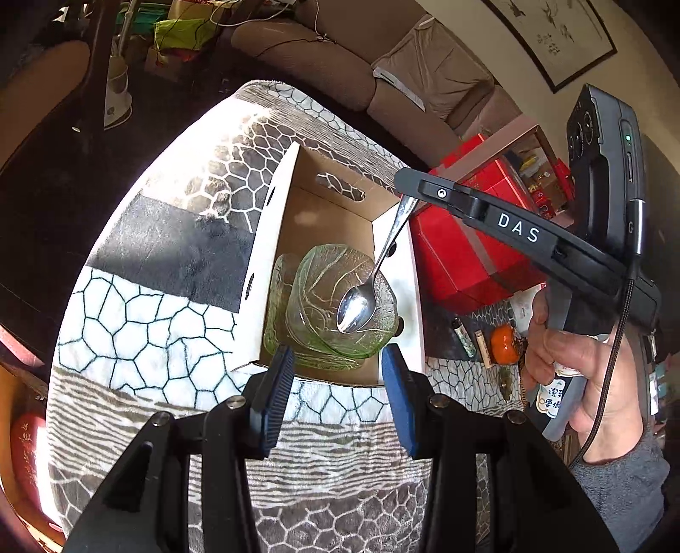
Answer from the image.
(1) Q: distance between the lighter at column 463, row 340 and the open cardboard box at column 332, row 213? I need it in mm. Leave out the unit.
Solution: 314
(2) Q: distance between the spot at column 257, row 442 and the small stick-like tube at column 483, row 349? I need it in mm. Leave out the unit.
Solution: 503
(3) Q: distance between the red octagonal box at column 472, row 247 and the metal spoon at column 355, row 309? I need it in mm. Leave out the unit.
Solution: 231
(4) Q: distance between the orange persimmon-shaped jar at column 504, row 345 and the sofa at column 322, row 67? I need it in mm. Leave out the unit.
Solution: 1041
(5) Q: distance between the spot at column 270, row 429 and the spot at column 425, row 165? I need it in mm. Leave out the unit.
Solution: 1206
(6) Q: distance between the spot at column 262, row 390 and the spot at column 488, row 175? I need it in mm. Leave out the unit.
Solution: 350
